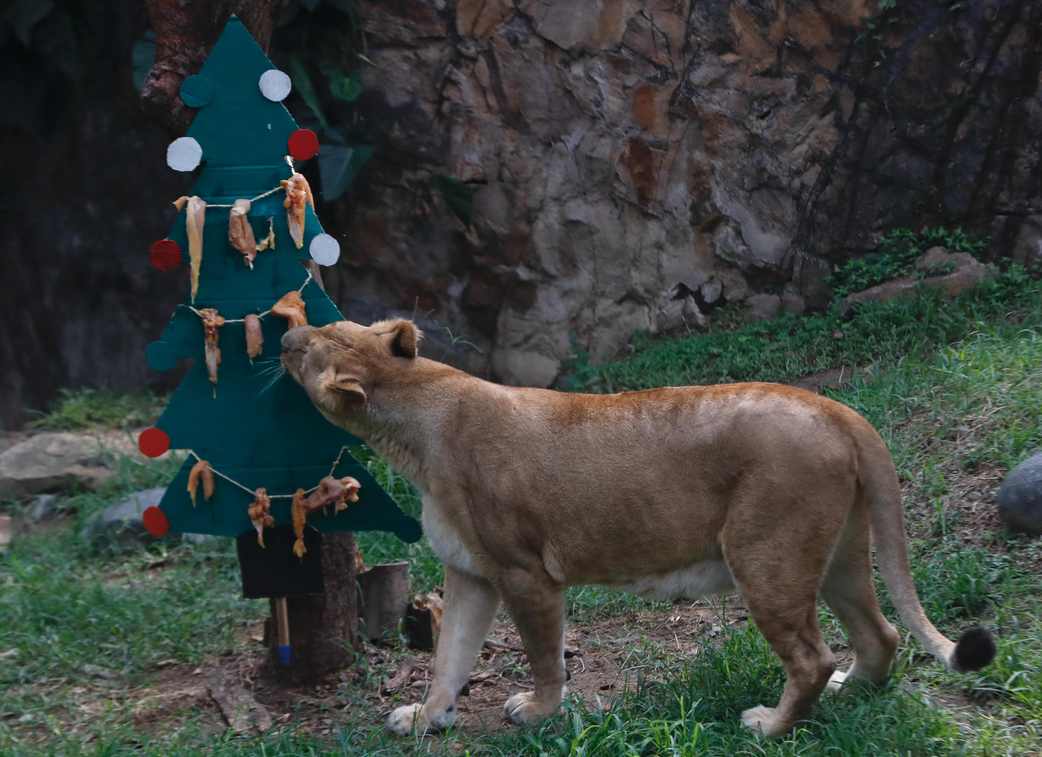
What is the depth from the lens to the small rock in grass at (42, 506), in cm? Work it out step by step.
Edge pixels: (24, 519), (56, 496)
True size across the line of sight ≈ 30.6 cm
Apparent size = sqrt((56 - 24)^2 + (519 - 496)^2) = 39 px
Focal length ≈ 900 px
Depth = focal length * true size / apparent size = 900 * 30.6 / 39 = 706.2 cm
